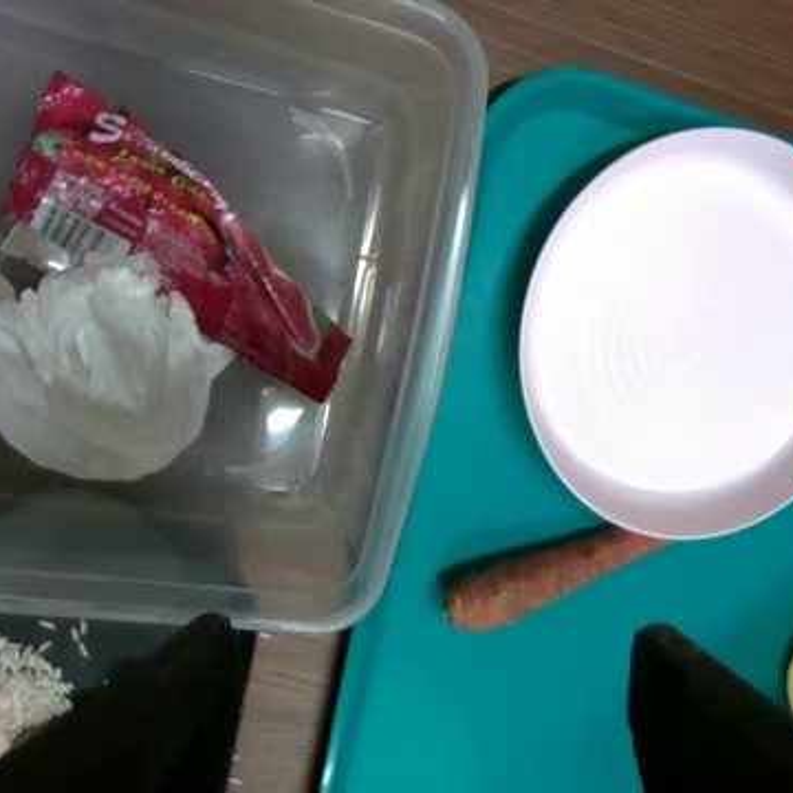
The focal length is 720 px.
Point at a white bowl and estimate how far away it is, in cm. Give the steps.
Position in the image: (703, 329)
Opposite edges: (667, 535), (734, 131)
Span in pixels = sqrt((734 - 667)^2 + (535 - 131)^2) = 410 px
Real span: about 18.8 cm
Depth = focal length * real span / span in pixels = 720 * 18.8 / 410 = 33.0 cm
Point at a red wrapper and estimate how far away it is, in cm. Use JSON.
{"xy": [111, 197], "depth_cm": 25.9}
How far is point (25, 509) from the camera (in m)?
0.264
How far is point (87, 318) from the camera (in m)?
0.239
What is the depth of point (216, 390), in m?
0.292
